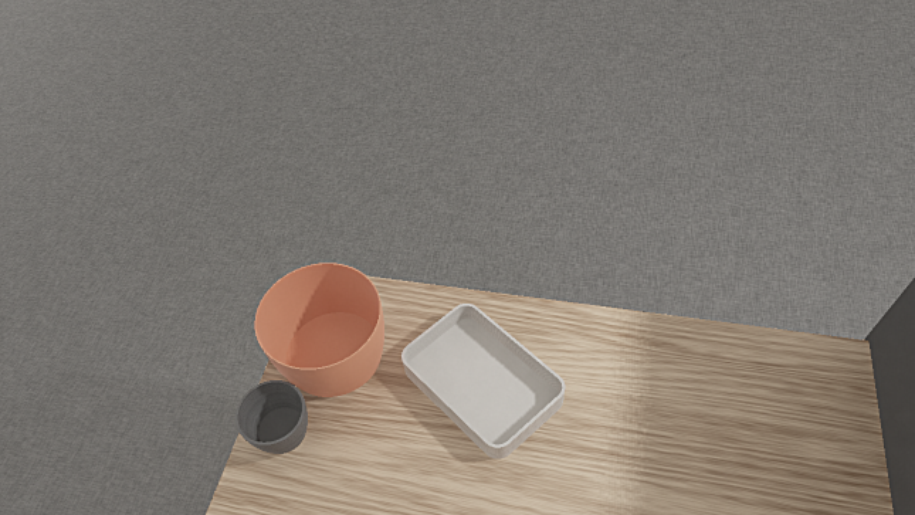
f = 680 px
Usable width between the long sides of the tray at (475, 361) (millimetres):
151 millimetres
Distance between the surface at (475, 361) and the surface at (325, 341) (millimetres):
268 millimetres
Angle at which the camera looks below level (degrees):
51 degrees
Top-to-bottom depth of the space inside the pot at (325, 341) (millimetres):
121 millimetres
